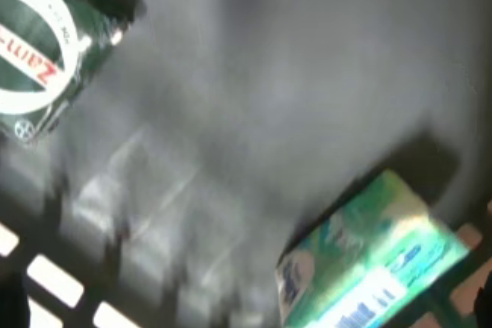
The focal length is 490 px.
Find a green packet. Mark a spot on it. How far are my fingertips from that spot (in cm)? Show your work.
Where the fingertips would meet: pixel (243, 298), depth ≈ 9.5 cm
Green packet: pixel (374, 254), depth ≈ 18.8 cm
Ahead = object depth - fingertip depth = 18.8 - 9.5 = 9.3 cm
Right of the fingertips ≈ 4.9 cm
Down from the fingertips ≈ 1.6 cm
Total distance = √(ahead² + right² + down²) = √(9.3² + 4.9² + 1.6²) = 10.6 cm
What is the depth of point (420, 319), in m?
0.200
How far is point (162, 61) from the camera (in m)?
0.212
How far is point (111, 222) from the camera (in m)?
0.231
